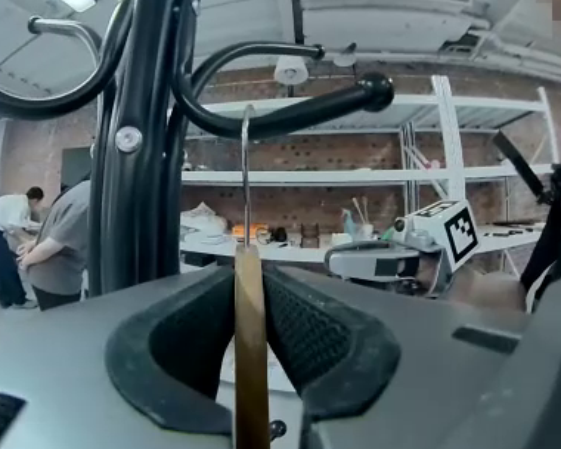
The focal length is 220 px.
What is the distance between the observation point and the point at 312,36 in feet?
4.456

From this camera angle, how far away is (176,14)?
82 mm

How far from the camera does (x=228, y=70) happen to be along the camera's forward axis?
180.2 centimetres

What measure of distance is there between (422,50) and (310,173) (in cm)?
169.4

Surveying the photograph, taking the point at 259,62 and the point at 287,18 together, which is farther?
the point at 259,62

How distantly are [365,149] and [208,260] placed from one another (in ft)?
4.968

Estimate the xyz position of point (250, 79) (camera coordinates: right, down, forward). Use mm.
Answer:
(-253, -1363, 1792)

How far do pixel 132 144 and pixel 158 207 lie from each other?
0.036 metres

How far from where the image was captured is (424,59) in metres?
1.507

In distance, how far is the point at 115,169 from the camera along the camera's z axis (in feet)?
0.281

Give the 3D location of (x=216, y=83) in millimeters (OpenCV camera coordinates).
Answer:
(-605, -1365, 1815)

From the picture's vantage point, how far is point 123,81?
0.252ft

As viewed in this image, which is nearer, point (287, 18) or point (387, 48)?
point (287, 18)

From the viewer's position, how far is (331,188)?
5.951 feet

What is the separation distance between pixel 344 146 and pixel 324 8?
1089 mm

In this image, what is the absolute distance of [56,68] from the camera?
1534mm

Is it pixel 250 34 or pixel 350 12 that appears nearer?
pixel 350 12

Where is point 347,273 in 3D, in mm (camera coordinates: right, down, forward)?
(79, 60, 272)

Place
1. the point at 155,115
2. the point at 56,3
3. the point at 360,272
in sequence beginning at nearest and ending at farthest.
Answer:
the point at 155,115 → the point at 360,272 → the point at 56,3

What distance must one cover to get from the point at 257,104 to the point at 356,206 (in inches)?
44.63

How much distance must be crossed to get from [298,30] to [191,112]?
2102 millimetres

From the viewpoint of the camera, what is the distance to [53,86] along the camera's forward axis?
1.902 m

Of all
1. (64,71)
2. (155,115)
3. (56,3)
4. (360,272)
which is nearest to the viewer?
(155,115)
